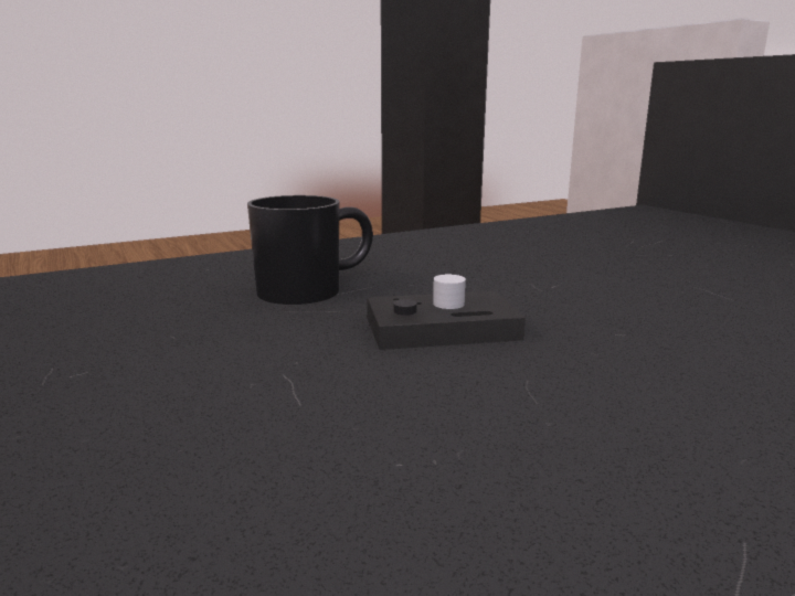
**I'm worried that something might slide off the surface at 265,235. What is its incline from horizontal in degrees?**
88°

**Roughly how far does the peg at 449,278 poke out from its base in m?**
0.019 m

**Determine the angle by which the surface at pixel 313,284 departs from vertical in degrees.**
2°

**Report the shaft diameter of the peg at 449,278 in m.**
0.023 m

